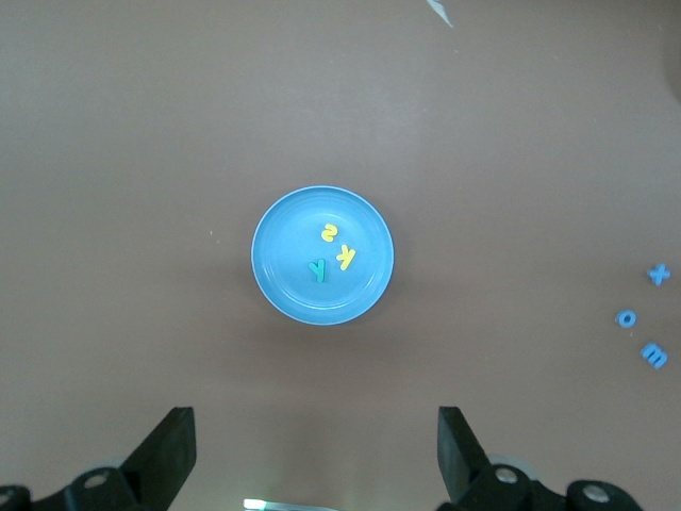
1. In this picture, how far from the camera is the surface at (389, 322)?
61.9 cm
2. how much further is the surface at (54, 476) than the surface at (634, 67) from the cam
11.7 cm
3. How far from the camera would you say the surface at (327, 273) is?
59.7 cm
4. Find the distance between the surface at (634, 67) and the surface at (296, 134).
46.7 cm
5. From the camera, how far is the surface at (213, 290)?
61.0 cm
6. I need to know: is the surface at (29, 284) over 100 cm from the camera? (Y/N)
N
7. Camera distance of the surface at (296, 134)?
56.8 cm
